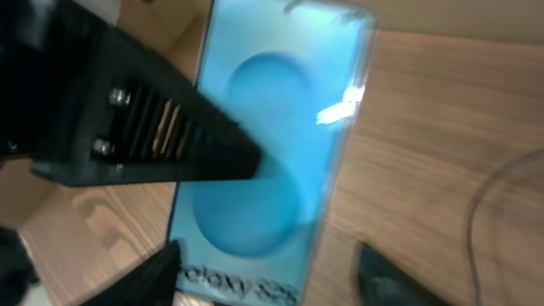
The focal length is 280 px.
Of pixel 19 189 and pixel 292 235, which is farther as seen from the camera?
pixel 19 189

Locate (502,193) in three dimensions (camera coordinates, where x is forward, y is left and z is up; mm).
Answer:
(341, -292, -51)

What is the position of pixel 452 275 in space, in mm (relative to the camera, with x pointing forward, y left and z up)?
(321, -216, -145)

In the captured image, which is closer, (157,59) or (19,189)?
(157,59)

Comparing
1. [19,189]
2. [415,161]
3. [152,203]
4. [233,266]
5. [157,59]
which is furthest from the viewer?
[19,189]

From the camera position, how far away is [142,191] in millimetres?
590

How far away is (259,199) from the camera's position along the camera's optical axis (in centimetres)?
12.5

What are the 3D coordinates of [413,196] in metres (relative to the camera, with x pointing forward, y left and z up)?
(0.379, -0.199, -0.062)

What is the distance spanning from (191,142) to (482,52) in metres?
0.526

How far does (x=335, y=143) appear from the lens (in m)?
0.122

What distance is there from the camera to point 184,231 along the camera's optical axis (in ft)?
0.426

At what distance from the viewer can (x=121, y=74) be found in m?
0.103

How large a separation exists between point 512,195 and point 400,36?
13.31 inches

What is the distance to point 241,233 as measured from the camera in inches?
5.01

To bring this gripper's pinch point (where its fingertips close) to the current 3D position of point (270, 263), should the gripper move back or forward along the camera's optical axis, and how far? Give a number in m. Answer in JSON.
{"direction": "forward", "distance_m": 0.032}

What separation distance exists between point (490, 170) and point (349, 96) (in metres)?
0.352

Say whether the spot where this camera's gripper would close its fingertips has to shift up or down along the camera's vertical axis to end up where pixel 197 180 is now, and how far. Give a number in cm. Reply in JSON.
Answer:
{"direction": "up", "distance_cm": 2.3}

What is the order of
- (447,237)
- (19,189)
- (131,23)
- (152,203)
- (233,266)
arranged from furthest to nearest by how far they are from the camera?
1. (131,23)
2. (19,189)
3. (152,203)
4. (447,237)
5. (233,266)

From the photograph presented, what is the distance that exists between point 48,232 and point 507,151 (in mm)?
904

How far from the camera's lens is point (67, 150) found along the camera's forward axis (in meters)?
0.104

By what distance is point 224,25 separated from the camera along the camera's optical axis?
121 millimetres

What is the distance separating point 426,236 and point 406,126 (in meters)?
0.171

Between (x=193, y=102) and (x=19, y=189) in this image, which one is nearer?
(x=193, y=102)

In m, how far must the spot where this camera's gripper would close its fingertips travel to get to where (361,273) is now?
0.031

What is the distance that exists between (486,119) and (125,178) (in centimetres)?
46.7

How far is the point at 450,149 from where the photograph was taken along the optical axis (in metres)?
0.390

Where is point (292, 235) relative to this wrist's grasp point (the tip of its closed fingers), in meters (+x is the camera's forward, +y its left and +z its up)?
(0.031, -0.011, -0.003)
